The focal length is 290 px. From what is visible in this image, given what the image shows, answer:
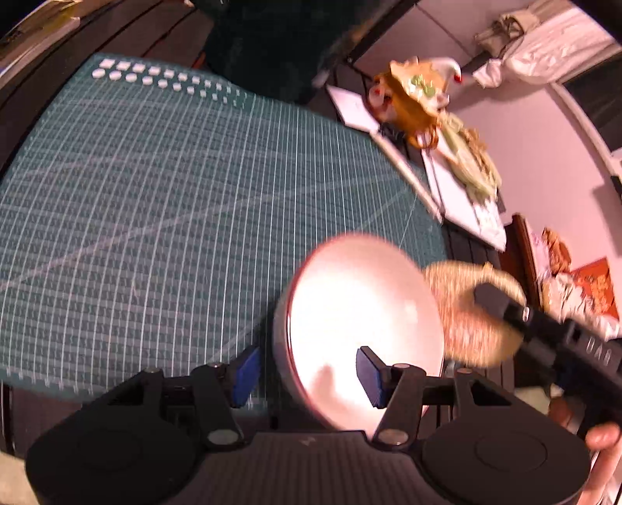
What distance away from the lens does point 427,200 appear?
0.344 m

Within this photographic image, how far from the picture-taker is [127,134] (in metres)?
0.170

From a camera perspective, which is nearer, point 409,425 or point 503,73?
point 409,425

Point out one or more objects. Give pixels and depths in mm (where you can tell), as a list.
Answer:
- bowl [361,330]: 165 mm
- green cutting mat [154,194]: 173 mm
- tan round sponge [462,310]

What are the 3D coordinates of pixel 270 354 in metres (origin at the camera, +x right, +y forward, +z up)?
(-0.024, 0.183, -0.052)

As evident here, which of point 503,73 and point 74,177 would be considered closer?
point 74,177

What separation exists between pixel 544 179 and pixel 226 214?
138.9 centimetres

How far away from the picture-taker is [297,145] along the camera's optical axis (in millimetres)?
259

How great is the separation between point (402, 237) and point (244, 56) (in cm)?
24.6

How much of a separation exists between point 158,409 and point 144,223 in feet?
0.444

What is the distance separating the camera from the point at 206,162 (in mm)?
201

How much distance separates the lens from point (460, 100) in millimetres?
1234

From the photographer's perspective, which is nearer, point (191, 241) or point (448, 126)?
point (191, 241)

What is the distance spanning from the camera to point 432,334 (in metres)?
0.176

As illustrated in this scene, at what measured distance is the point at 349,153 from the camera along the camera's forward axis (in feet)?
0.979

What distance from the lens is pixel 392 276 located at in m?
0.175

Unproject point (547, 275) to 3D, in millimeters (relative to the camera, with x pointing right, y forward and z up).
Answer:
(763, 705, -9)

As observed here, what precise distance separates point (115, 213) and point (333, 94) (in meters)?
0.299
